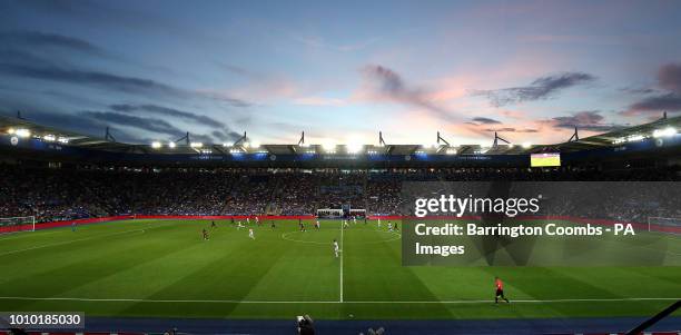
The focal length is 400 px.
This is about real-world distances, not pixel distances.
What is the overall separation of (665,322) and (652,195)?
54.8 metres

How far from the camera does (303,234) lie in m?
47.1

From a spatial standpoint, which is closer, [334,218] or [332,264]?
[332,264]

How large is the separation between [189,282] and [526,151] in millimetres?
67663

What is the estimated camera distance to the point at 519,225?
12.2 meters

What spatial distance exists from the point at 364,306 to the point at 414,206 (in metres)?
9.51

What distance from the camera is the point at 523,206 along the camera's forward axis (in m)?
11.9

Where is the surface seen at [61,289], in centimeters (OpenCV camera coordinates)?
(-1527, 670, 2189)

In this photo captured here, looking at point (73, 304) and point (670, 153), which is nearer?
point (73, 304)

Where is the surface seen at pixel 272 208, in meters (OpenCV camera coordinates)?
(-13.55, 8.15, 79.12)

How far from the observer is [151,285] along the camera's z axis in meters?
22.9

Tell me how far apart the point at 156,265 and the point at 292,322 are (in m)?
16.1

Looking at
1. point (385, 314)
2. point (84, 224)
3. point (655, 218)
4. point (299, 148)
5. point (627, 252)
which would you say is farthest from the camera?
point (299, 148)

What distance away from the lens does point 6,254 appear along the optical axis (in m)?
32.6

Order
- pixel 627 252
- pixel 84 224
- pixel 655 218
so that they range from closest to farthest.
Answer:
pixel 627 252 → pixel 655 218 → pixel 84 224

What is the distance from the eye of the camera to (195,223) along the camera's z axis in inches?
2496

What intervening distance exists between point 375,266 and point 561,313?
42.2 feet

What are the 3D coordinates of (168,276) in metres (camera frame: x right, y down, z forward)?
(-10.81, 6.86, 25.12)

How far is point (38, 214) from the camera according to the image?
57.7m

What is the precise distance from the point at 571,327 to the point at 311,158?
64.9 metres

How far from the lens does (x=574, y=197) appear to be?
225 ft

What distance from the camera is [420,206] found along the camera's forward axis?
11.0 metres
